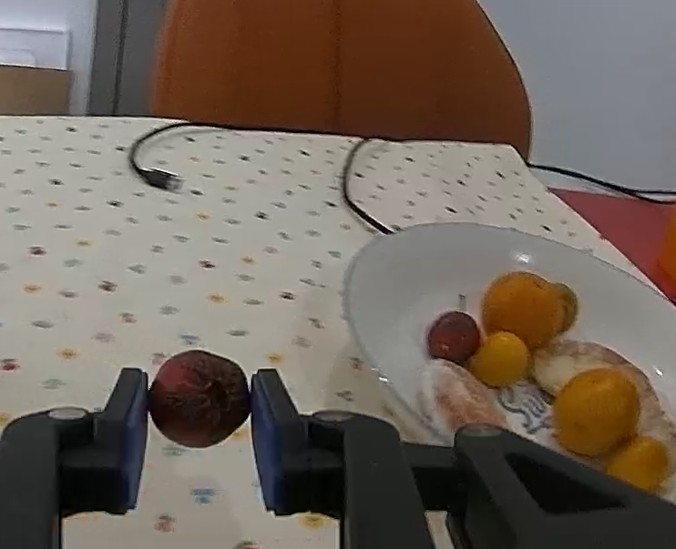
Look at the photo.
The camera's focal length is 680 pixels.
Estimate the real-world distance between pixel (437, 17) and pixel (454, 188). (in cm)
Just about 33.0 cm.
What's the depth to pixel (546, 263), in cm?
About 37.4 cm.
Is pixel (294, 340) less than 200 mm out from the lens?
No
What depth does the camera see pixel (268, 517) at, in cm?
Close to 22.3 cm.
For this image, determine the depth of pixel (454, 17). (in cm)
It's about 76.0 cm away.
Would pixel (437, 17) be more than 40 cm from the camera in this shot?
Yes
